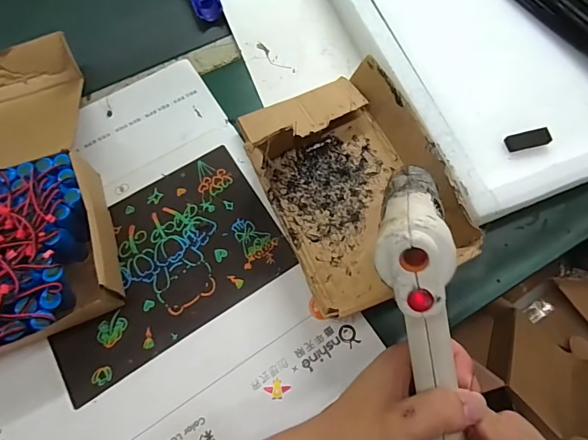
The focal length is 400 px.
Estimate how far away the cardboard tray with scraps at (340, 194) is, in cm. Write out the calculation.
Edge pixels: (294, 96), (388, 299)
Real size ≈ 20.5 cm
Apparent size = √((388 − 294)² + (299 − 96)²) = 224 px
Depth = focal length × real size ÷ apparent size = 400 × 20.5 ÷ 224 = 36.6 cm
